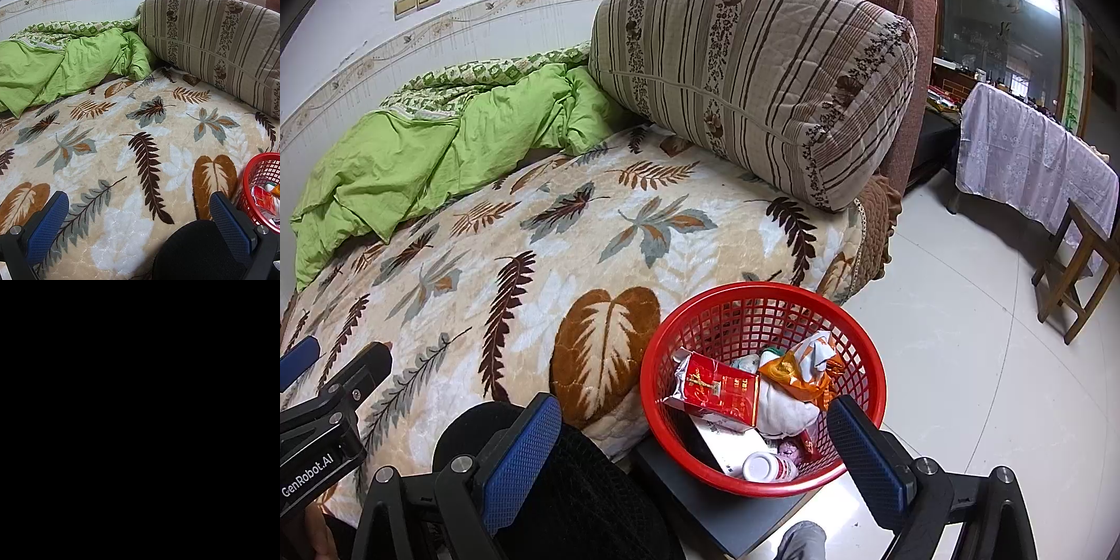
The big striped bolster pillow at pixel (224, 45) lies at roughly 47.1 centimeters from the camera.
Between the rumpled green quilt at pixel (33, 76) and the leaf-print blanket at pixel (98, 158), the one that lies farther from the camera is the rumpled green quilt.
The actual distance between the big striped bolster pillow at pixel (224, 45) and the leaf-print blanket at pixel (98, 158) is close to 53.0 centimeters.
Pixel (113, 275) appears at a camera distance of 18.6 centimeters.
